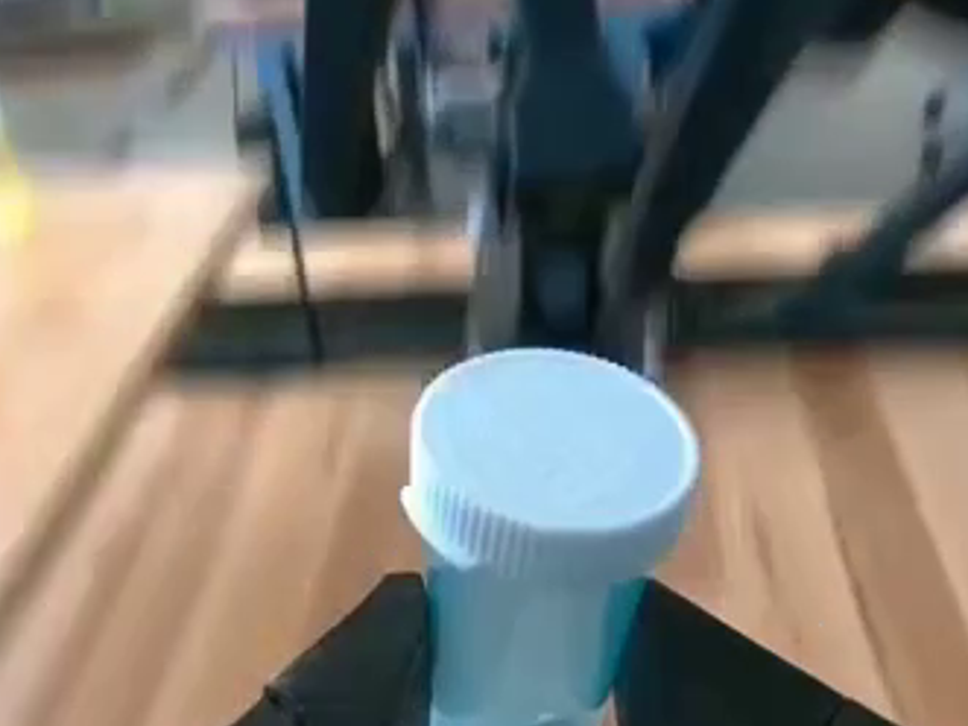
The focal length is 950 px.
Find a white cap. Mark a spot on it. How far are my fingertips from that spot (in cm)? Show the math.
Where the fingertips would meet: at (538, 625), depth ≈ 11.0 cm
White cap: at (551, 484), depth ≈ 8.7 cm
Ahead = object depth − fingertip depth = 8.7 − 11.0 = -2.3 cm
Right of the fingertips ≈ -0.1 cm
Down from the fingertips ≈ -1.7 cm
Distance = √(ahead² + right² + down²) = √((-2.3)² + (-0.1)² + (-1.7)²) = 2.9 cm
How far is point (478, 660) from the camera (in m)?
0.099
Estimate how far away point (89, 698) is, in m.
0.432
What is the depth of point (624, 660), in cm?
9.7
